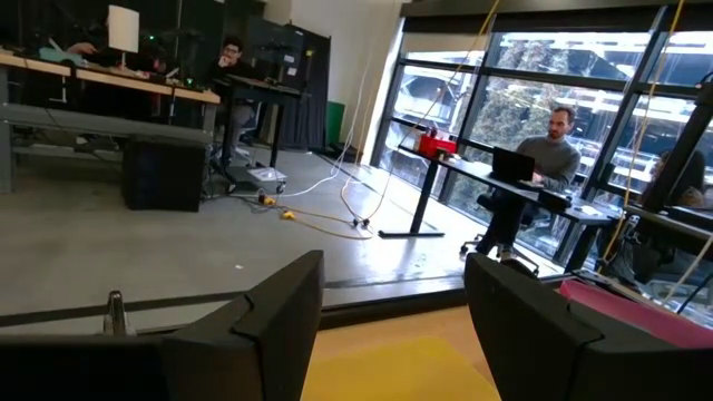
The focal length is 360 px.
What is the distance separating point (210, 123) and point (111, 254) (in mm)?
1245

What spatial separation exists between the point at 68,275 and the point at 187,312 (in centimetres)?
60.5

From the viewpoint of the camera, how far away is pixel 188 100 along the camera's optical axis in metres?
2.59

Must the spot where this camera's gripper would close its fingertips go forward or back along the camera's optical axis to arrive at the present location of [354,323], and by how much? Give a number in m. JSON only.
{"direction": "forward", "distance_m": 0.343}

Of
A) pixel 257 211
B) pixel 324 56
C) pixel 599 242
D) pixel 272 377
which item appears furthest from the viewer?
pixel 324 56

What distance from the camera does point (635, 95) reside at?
3006mm

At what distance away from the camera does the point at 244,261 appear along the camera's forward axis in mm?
2169

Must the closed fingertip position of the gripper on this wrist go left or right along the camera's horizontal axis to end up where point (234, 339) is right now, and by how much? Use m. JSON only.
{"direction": "left", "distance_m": 0.030}

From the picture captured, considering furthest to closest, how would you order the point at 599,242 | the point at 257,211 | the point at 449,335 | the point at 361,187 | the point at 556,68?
the point at 361,187
the point at 556,68
the point at 257,211
the point at 599,242
the point at 449,335

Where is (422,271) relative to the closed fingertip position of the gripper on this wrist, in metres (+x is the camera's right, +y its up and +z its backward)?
(0.447, -0.469, -2.514)

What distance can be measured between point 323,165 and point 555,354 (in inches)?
193.85

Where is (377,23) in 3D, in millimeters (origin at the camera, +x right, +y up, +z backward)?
(243, 2543, -5065)

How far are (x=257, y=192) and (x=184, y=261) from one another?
1319mm

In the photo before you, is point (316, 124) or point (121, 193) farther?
point (316, 124)

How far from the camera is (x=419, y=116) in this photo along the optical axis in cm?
493.3

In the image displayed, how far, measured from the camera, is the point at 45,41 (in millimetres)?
2610

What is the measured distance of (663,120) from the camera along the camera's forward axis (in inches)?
112.49

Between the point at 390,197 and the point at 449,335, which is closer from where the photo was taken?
the point at 449,335

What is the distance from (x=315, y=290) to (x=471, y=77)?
4674 millimetres

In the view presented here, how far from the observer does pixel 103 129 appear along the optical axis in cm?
236.2

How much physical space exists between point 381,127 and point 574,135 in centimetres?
272.1

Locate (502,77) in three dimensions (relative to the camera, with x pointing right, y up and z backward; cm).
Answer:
(158.8, 140.7, -398.2)

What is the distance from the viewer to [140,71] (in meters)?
2.50

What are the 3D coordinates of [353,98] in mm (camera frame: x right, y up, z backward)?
(-91, 1562, -5334)

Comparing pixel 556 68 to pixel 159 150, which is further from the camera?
pixel 556 68

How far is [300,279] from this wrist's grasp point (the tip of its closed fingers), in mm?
35

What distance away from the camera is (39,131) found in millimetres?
2449
